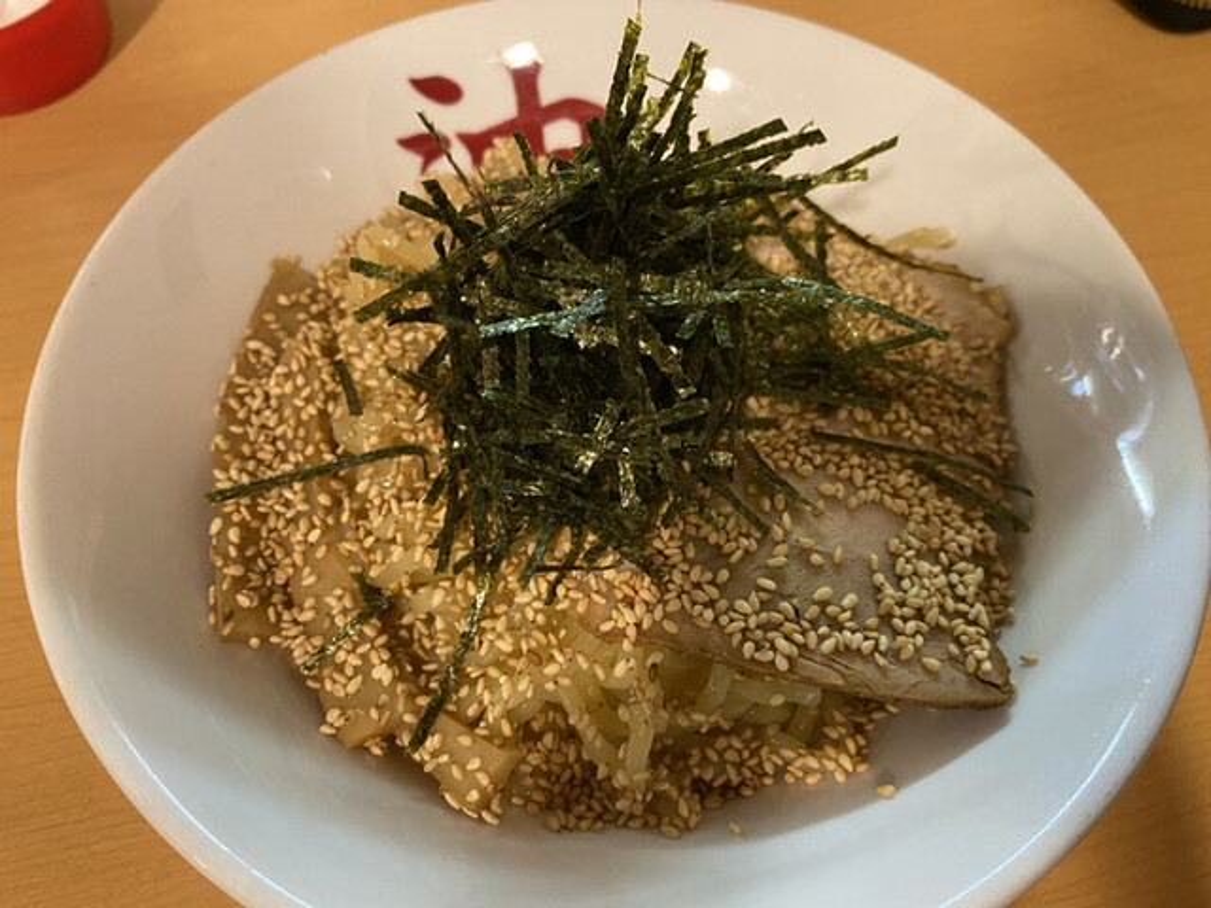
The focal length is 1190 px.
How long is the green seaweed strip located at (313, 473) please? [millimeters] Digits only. 39
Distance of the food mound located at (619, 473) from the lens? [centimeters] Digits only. 19.7
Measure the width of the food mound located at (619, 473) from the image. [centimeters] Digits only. 14.0
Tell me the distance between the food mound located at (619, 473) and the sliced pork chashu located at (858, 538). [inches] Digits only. 1.8
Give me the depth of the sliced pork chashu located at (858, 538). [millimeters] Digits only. 210
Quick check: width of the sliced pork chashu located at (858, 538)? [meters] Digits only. 0.076
